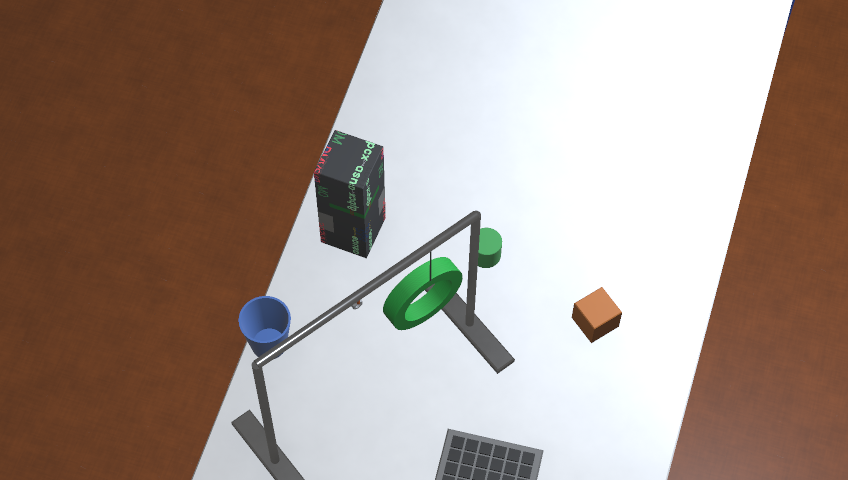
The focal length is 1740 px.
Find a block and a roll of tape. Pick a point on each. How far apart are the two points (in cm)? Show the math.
Block: pixel (596, 314), depth ~ 235.8 cm
Roll of tape: pixel (414, 286), depth ~ 218.2 cm
Difference across the image ~ 24.9 cm
Depth difference = 235.8 - 218.2 = 17.6 cm
Straight-line distance = sqrt(difference across the image**2 + depth difference**2) = sqrt(24.9**2 + 17.6**2) = 30.5 cm
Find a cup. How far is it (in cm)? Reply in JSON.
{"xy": [264, 323], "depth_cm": 238.2}
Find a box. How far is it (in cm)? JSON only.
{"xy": [350, 193], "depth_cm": 230.2}
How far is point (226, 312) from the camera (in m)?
3.298
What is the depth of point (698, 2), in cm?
266.3
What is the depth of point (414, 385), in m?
2.359
